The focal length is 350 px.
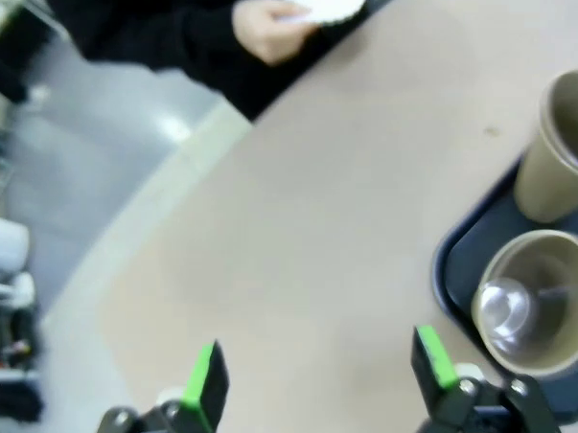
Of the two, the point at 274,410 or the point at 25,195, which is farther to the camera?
the point at 25,195

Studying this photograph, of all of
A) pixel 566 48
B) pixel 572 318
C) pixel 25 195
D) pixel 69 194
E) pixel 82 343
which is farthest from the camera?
pixel 25 195

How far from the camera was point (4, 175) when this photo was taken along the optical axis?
2.788m

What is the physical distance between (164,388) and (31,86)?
4.047 m

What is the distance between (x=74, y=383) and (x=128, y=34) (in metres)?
2.108

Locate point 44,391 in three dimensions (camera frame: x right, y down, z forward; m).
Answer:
(-1.748, 1.241, 1.819)

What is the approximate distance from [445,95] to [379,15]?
0.167m

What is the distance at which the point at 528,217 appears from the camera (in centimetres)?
30.0

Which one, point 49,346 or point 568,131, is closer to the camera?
point 568,131

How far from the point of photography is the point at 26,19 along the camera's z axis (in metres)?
2.347

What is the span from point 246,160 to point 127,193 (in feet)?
5.215

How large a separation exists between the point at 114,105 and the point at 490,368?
7.863 feet

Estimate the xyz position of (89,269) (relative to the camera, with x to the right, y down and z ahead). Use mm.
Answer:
(-1173, 311, 1812)

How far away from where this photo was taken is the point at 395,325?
33.7cm

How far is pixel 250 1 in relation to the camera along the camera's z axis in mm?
381

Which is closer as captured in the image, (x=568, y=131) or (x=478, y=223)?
(x=568, y=131)

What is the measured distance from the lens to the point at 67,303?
184.6 cm

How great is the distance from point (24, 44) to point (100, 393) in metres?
3.356

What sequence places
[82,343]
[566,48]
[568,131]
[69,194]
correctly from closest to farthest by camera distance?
[568,131] → [566,48] → [82,343] → [69,194]

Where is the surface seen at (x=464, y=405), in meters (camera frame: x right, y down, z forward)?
(0.048, 0.052, 0.078)

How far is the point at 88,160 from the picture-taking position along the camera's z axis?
2041 mm

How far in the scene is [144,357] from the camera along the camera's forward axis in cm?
45.6

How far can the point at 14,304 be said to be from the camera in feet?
6.183
